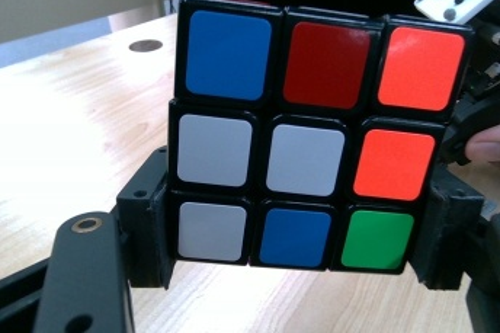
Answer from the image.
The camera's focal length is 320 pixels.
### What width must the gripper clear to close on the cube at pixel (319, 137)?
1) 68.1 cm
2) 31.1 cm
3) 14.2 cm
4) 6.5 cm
4

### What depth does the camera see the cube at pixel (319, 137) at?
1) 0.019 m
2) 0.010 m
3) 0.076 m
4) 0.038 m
3

